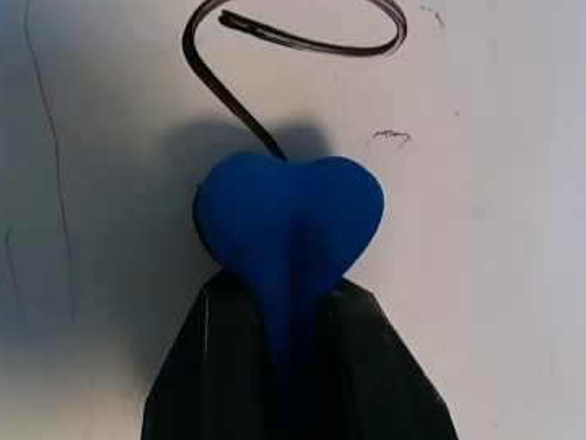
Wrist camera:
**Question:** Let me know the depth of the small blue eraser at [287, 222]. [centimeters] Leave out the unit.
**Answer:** 11.6

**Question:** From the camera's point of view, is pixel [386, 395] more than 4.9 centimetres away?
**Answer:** yes

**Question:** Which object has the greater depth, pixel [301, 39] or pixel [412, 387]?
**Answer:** pixel [301, 39]

